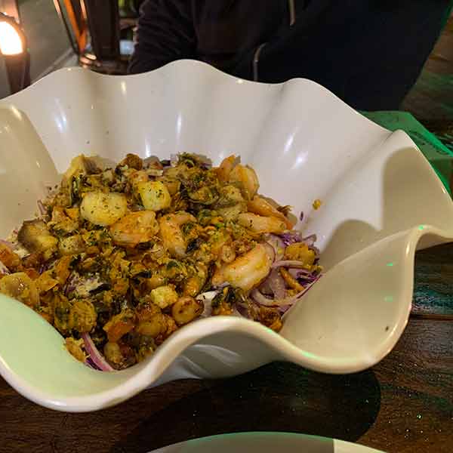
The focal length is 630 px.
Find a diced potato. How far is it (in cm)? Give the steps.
Pixel: (103, 208)
Edges: (80, 208), (127, 207)
Apparent size = sqrt((127 - 80)^2 + (208 - 207)^2) = 47 px
True size: about 3.5 cm
Distance = focal length * true size / apparent size = 630 * 3.5 / 47 = 46.9 cm
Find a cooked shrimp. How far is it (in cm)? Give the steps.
Pixel: (245, 269)
Edges: (212, 284), (270, 257)
Apparent size = sqrt((270 - 212)^2 + (284 - 257)^2) = 64 px
True size: about 4.4 cm
Distance = focal length * true size / apparent size = 630 * 4.4 / 64 = 43.3 cm
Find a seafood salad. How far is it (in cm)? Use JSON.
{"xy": [155, 254], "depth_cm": 45.1}
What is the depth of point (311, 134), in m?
0.526
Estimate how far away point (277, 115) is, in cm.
54.8
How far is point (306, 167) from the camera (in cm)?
52.6
